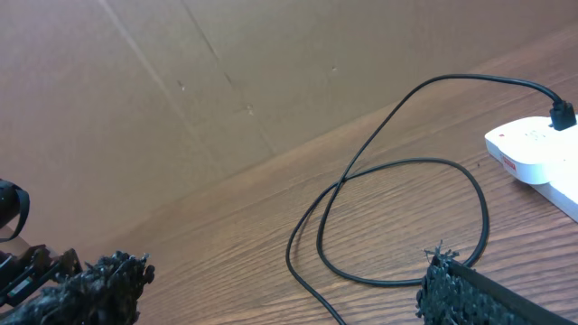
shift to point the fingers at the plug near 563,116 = 22.4 cm to the right and 0.7 cm up
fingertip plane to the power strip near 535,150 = 16.1 cm
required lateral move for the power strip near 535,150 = right
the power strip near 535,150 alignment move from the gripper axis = 21.3 cm to the right and 2.4 cm down
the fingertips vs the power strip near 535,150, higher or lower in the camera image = lower
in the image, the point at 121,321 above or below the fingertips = below
